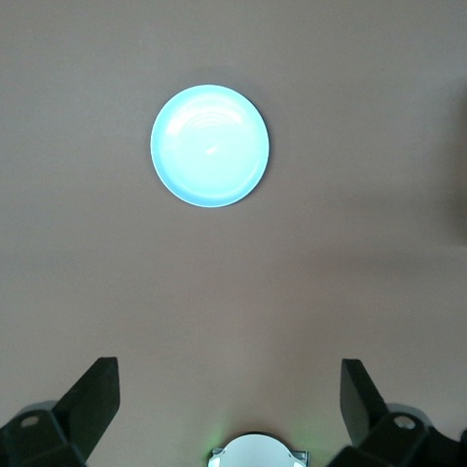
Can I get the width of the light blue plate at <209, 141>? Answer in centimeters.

18.3 cm.

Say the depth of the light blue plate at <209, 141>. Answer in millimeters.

594 mm.

